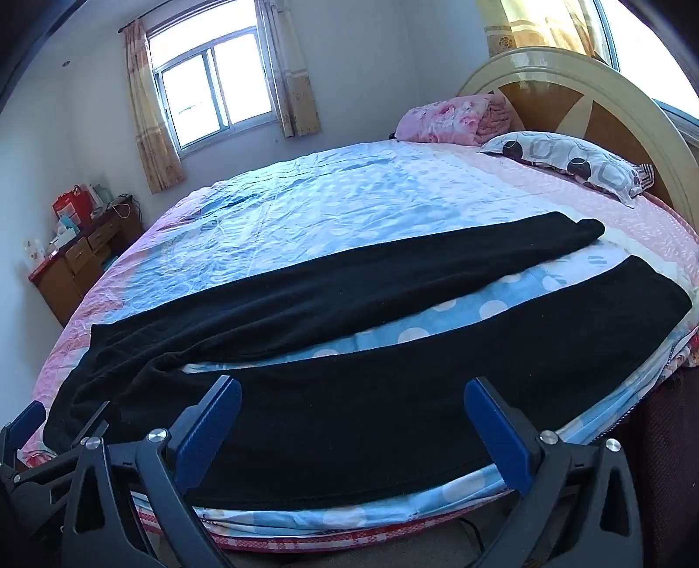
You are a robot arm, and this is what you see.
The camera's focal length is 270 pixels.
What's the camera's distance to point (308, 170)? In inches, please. Approx. 37.8 in
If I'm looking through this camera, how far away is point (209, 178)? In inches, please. Approx. 78.6 in
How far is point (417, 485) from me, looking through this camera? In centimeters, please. Approx. 15.3 cm
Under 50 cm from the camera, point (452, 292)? Yes
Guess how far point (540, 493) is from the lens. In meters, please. Approx. 0.040 m
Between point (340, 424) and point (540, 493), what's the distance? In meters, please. Approx. 0.176 m
